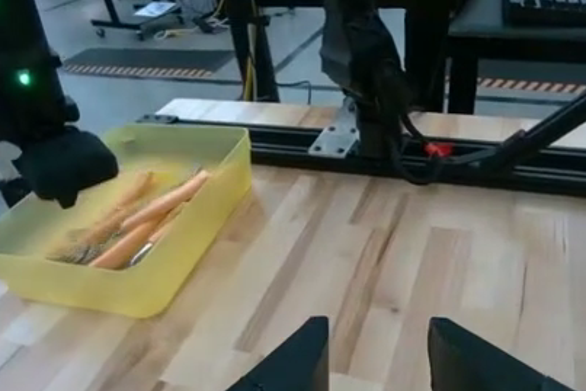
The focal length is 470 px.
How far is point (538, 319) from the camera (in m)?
0.389
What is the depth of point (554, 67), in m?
0.785
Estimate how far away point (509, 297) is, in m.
0.410
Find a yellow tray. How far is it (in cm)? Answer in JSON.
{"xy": [160, 148], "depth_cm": 61.4}
